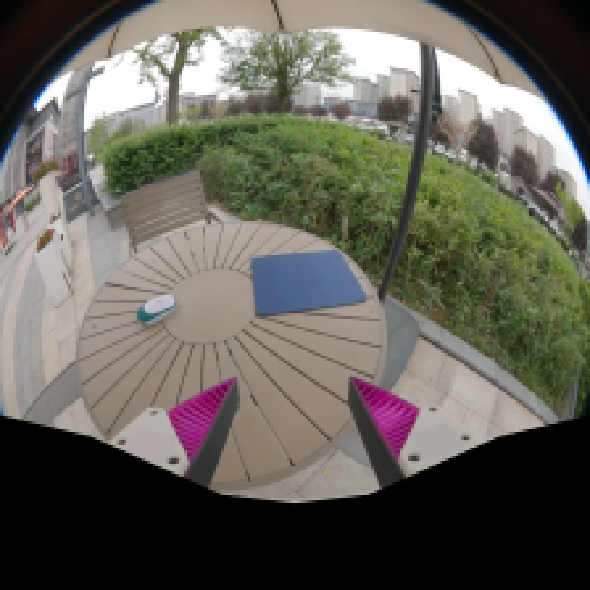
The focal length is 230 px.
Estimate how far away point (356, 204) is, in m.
1.647
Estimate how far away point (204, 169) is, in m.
2.485
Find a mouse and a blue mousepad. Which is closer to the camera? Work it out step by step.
Mouse: pixel (159, 306), depth ~ 44.4 cm
Blue mousepad: pixel (309, 280), depth ~ 55.9 cm
Comparison: 44.4 < 55.9
Closer to the camera: mouse
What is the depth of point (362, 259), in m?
1.728
